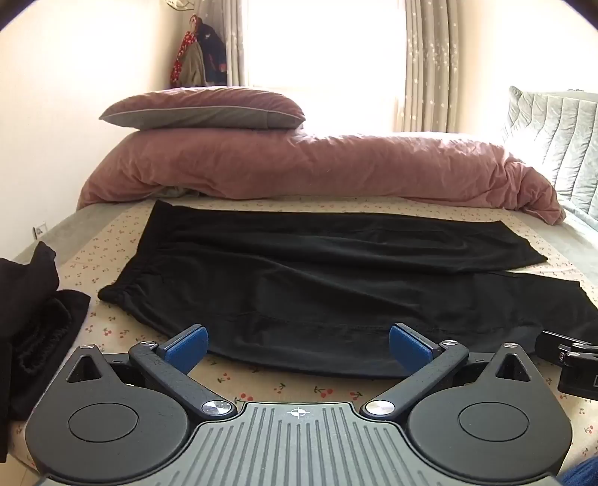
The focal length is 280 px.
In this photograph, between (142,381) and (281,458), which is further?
(142,381)

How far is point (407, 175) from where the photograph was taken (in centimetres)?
71.3

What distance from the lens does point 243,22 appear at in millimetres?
1818

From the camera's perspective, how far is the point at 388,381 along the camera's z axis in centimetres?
25.7

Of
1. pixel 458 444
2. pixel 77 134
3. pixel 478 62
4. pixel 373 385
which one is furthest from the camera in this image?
pixel 478 62

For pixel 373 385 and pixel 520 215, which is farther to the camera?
pixel 520 215

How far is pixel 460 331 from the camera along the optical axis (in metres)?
0.306

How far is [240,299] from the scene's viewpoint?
383 mm

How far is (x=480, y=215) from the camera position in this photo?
0.695 metres

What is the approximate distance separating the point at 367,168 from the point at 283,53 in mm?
2105

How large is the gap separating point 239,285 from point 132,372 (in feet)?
1.086

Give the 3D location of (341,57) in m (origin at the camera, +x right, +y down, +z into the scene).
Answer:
(0.368, -1.794, 2.003)

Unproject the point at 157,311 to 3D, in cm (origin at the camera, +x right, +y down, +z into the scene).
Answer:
(-20.0, 7.6, 35.2)

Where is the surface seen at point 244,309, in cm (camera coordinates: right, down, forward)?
(-7.4, 6.9, 36.4)

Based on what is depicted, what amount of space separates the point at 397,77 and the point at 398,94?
0.167 m

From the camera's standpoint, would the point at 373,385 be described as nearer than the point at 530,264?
Yes

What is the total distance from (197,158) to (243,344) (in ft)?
1.839

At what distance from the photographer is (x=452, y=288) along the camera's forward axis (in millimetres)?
384

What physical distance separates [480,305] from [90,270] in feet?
2.264

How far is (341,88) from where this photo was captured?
216.4 cm

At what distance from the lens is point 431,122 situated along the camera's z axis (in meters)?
2.132

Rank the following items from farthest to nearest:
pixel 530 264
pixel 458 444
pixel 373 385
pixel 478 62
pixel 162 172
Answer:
pixel 478 62 → pixel 162 172 → pixel 530 264 → pixel 373 385 → pixel 458 444

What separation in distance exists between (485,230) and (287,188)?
20.96 inches
